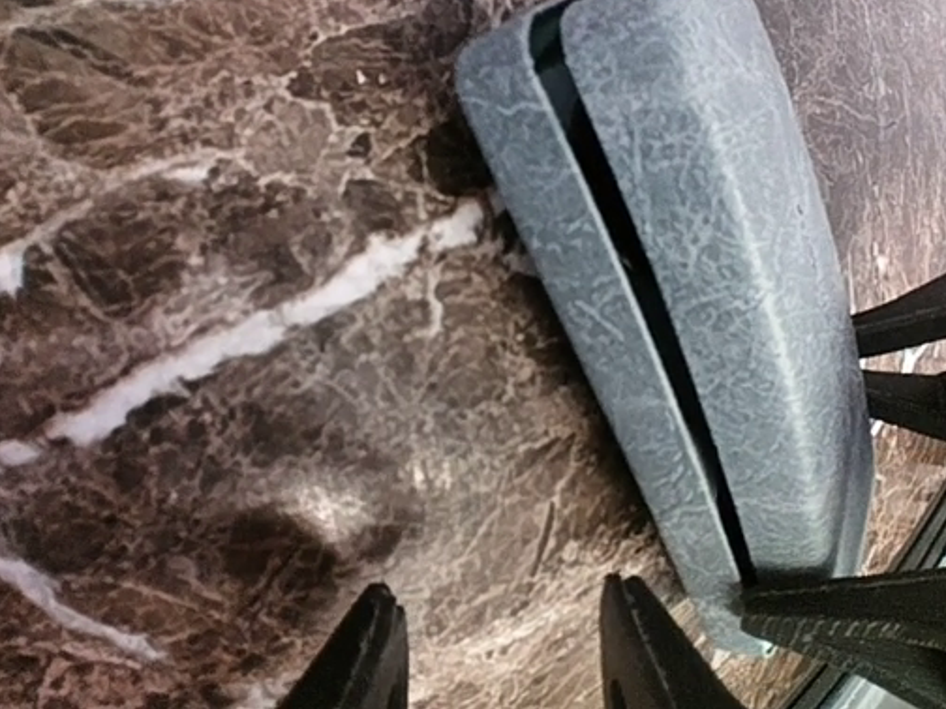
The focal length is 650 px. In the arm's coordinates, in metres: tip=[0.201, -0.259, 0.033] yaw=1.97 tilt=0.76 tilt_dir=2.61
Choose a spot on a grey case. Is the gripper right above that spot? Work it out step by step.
Grey case: at (667, 207)
Where the gripper would land: (428, 559)
Offset right in the picture: about 0.015 m
Offset up in the picture: about 0.062 m
Picture right, in the arm's axes = (cos(yaw), sin(yaw)) = (cos(1.97), sin(1.97)) = (-0.389, 0.921)
Picture up, in the arm's axes = (-sin(yaw), cos(yaw)) = (-0.921, -0.389)
Move = offset right * picture right + offset up * picture up = 0.015 * (-0.389, 0.921) + 0.062 * (-0.921, -0.389) = (-0.063, -0.010) m
Target = tip + move = (0.201, -0.259) + (-0.063, -0.010) = (0.138, -0.269) m
Distance to move = sqrt((-0.063)^2 + (-0.010)^2) = 0.064 m
Lined up (within 0.02 m)? 0.064 >= 0.02, so no
